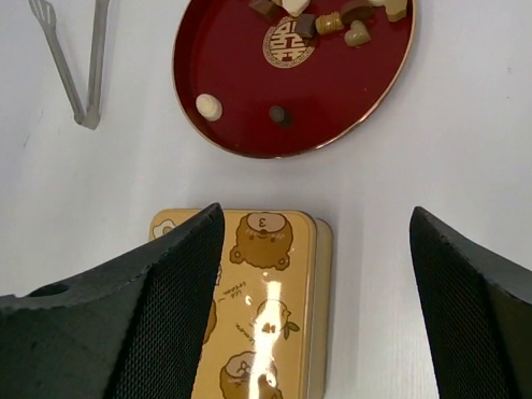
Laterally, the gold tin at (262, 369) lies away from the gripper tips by 0.049 meters left.
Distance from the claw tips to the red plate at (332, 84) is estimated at 0.334 meters.
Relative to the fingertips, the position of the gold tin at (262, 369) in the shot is lower.
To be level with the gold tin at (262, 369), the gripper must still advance 0.013 meters.
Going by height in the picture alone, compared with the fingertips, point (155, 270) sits lower.
